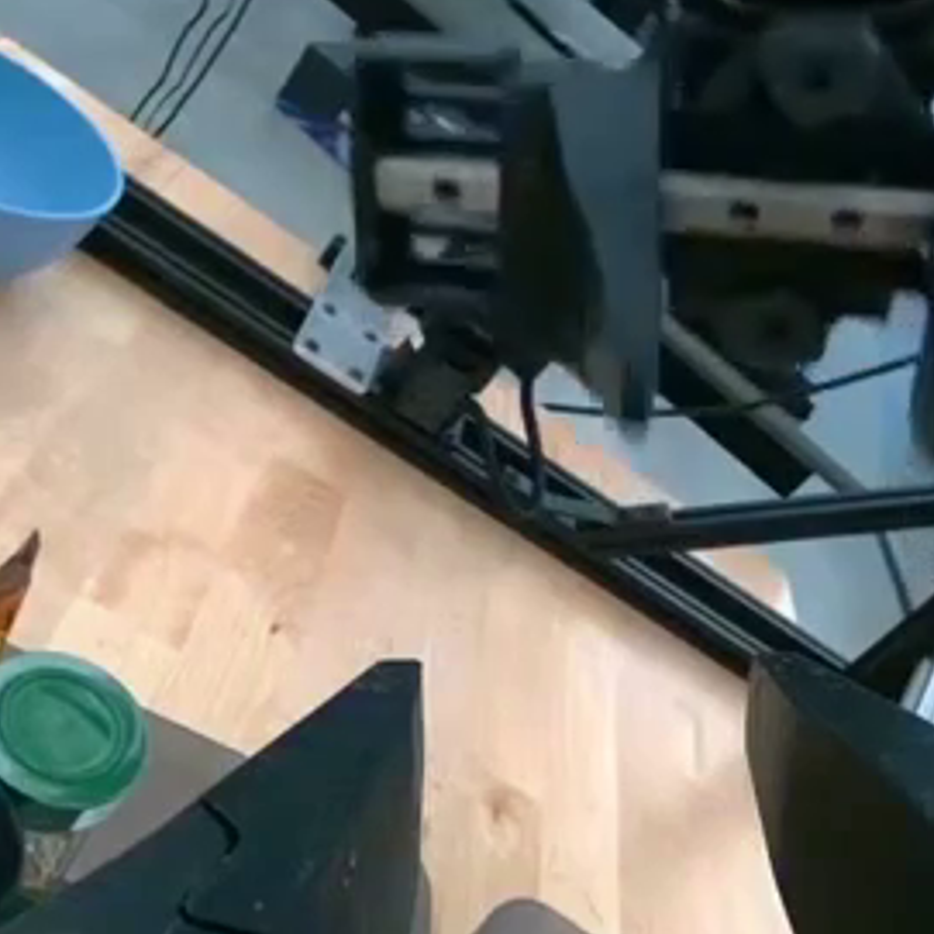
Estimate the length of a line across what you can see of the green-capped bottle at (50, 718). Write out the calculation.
True size ≈ 4.6 cm
Edge pixels: (25, 652), (92, 825)
Apparent size = √((92 − 25)² + (825 − 652)²) = 186 px
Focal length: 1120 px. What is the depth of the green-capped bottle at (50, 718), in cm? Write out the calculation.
Distance from the camera = focal length × true size ÷ apparent size = 1120 × 4.6 ÷ 186 = 27.7 cm
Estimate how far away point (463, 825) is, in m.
0.490
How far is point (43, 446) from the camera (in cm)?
49.4
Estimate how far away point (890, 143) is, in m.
0.211
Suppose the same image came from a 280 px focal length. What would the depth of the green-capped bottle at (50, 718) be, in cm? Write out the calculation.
Distance from the camera = focal length × true size ÷ apparent size = 280 × 4.6 ÷ 186 = 6.9 cm
